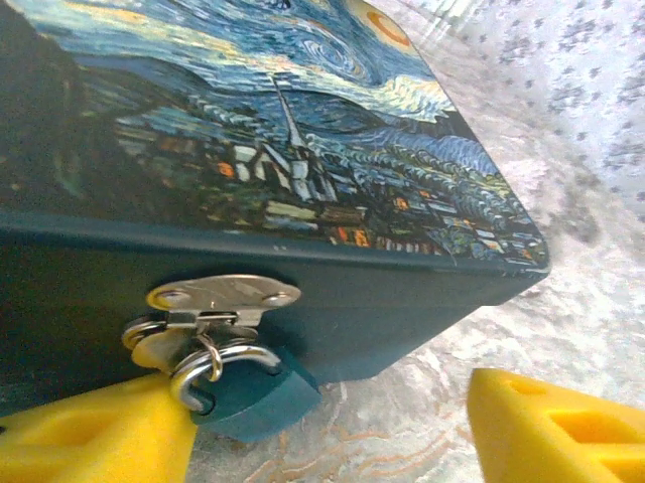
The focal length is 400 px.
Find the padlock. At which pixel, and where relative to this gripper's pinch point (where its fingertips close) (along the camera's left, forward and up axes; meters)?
(253, 397), offset (0.016, -0.013, 0.003)

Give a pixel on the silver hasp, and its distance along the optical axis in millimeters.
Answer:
(224, 298), 61 millimeters

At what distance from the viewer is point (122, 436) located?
0.063m

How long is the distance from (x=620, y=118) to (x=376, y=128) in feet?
2.004

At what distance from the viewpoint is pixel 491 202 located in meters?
0.101

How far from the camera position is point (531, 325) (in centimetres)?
21.9

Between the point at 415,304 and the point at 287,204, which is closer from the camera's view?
the point at 287,204

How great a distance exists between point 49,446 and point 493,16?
30.55 inches

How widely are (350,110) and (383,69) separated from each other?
3.7 centimetres

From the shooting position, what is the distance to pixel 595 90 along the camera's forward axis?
1.824 ft

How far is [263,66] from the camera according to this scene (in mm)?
87

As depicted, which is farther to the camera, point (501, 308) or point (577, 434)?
point (501, 308)

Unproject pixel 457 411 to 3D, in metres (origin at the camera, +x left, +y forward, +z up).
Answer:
(-0.051, 0.154, -0.066)

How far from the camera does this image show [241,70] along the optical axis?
0.081 meters

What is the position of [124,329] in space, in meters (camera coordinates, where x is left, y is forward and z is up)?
(0.035, 0.067, -0.015)

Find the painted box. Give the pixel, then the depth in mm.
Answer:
(303, 151), 74 mm

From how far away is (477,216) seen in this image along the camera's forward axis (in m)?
0.092

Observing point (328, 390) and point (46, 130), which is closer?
point (46, 130)

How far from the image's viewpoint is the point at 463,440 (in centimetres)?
14.7

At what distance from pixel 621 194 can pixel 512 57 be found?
270 mm
